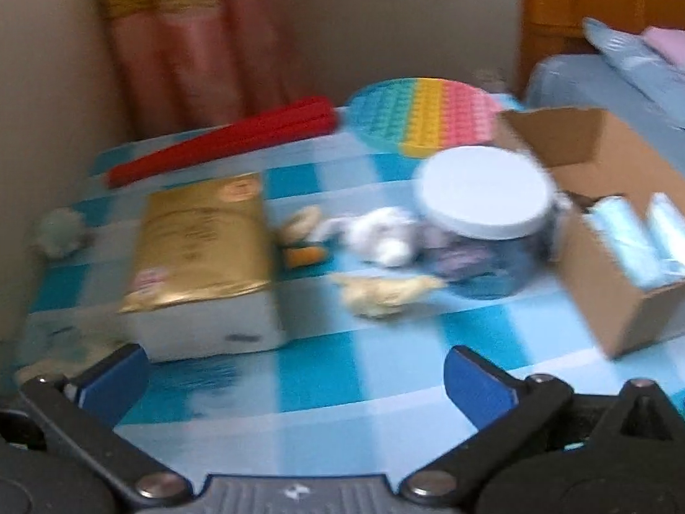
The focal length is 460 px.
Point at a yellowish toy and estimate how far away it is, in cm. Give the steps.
Position in the image: (382, 295)
Edge pixels: (387, 317), (388, 277)
Span in the image = sqrt((388 - 387)^2 + (317 - 277)^2) = 40 px
Actual span: about 2.7 cm
Distance from the camera = focal length * actual span / span in the image = 460 * 2.7 / 40 = 31.1 cm
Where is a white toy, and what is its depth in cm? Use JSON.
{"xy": [382, 233], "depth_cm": 33.6}
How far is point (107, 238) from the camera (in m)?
0.425
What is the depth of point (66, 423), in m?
0.071
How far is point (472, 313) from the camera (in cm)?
30.4
